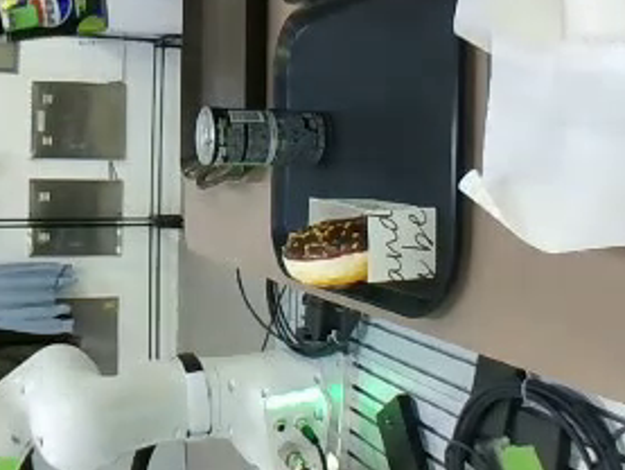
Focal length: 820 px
(1) Is the breadth of the can seen at <233, 136> smaller than 3.5 in? (Y/N)
Solution: Y
(2) Distance of the tray seen at <373, 62> from the lens (inches)? Answer in a sentence.
Solution: It's about 26 in away.
(3) What is the real-world size of the can seen at <233, 136> at its longest (inches)? Tell me briefly.
Solution: 5 in, roughly.
